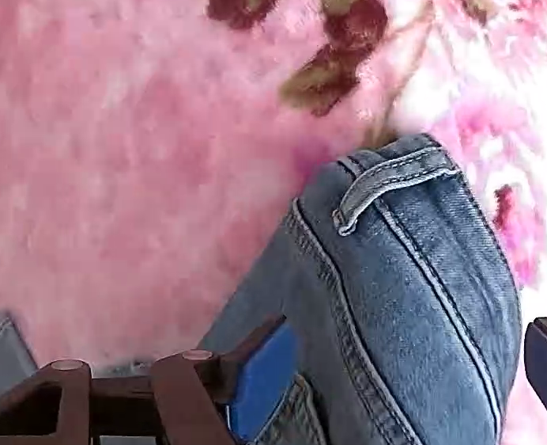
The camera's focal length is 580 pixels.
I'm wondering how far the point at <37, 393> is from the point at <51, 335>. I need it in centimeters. 42.8 cm
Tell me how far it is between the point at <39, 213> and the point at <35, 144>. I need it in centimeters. 5.6 cm
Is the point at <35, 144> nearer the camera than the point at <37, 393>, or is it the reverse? the point at <37, 393>
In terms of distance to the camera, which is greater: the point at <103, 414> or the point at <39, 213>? the point at <39, 213>
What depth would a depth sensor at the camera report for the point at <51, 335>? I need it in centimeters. 47.9 cm
